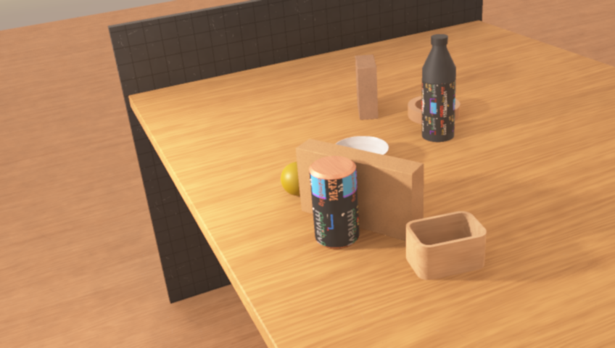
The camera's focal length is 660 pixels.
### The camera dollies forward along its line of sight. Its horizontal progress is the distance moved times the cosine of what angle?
Roughly 28 deg

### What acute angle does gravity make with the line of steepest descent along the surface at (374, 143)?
Roughly 44 deg

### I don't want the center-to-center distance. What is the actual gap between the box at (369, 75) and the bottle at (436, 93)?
Roughly 11.4cm

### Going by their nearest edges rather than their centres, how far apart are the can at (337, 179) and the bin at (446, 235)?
Roughly 7.8cm

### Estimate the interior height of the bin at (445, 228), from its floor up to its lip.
Roughly 4.8cm

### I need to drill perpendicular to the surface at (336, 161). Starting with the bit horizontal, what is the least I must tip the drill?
Roughly 90 deg

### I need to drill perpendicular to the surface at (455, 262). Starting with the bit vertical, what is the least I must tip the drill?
Roughly 90 deg

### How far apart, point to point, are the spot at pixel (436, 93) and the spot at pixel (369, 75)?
Roughly 17.0cm

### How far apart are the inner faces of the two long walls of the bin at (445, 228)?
Roughly 5.8cm

